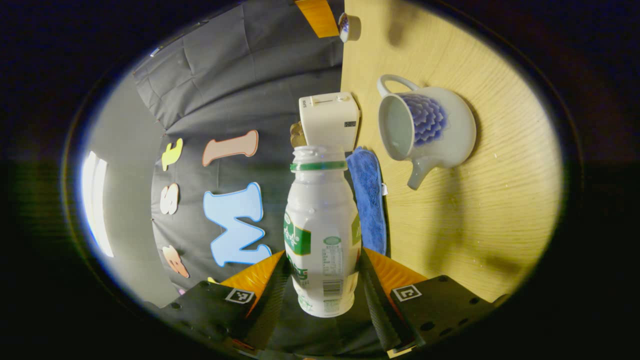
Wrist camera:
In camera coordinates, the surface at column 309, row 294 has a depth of 9.9cm.
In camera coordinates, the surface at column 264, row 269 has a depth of 9.6cm.
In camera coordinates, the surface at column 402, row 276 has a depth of 7.8cm.
